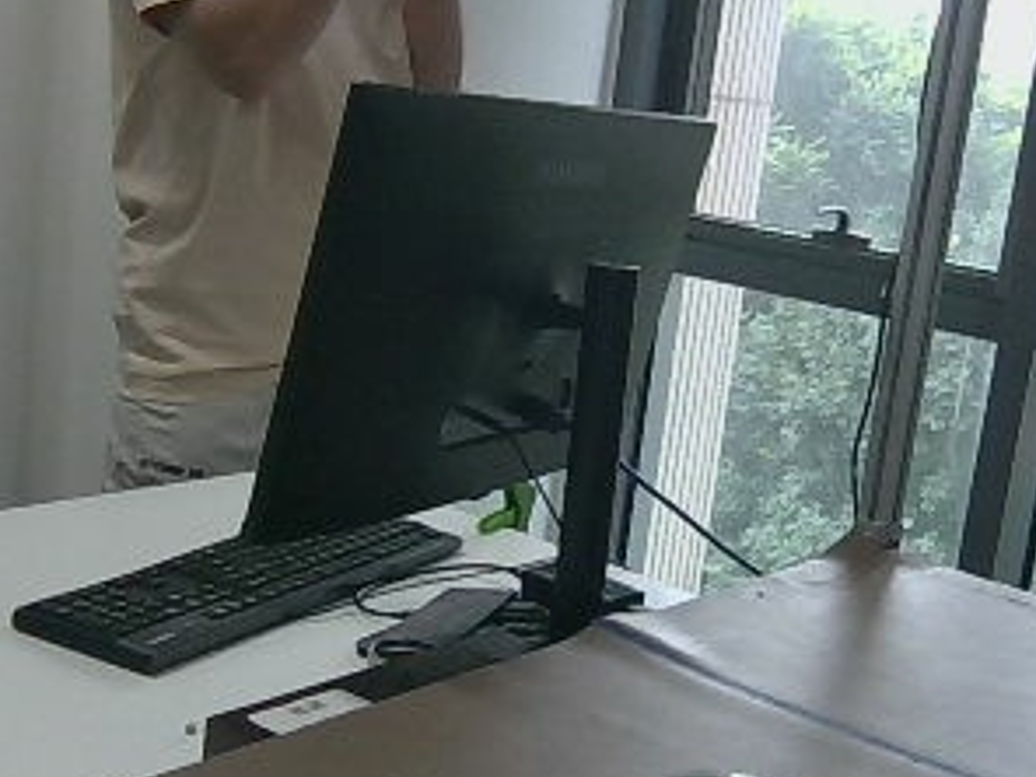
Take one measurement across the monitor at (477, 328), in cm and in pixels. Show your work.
Physical size ≈ 31.3 cm
Opposite edges: (435, 504), (533, 103)
Apparent size = √((533 − 435)² + (504 − 103)²) = 413 px
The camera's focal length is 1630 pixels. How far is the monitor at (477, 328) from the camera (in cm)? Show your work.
Depth = focal length × physical size ÷ apparent size = 1630 × 31.3 ÷ 413 = 123.5 cm
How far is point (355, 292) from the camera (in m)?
1.081
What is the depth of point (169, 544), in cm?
150.7
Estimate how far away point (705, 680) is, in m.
1.060
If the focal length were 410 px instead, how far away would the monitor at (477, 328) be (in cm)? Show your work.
Depth = focal length × physical size ÷ apparent size = 410 × 31.3 ÷ 413 = 31.1 cm
